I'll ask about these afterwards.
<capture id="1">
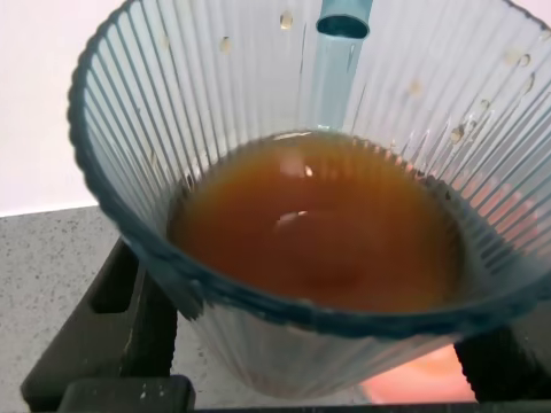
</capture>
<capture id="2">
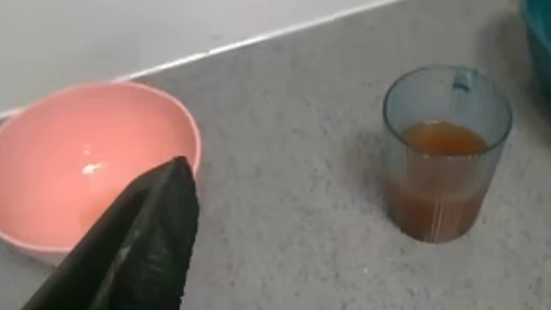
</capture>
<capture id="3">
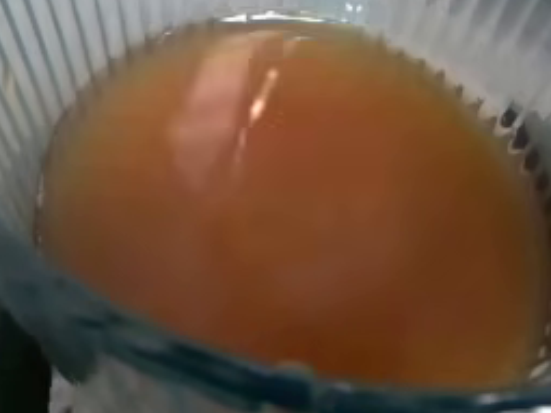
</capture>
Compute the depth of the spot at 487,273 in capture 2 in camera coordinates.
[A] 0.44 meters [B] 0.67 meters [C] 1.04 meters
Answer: A
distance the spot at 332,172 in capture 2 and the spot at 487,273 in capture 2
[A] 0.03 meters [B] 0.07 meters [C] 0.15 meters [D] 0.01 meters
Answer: C
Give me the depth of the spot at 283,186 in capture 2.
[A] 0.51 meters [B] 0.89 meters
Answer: A
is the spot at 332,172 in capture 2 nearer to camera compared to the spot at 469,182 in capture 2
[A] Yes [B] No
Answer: B
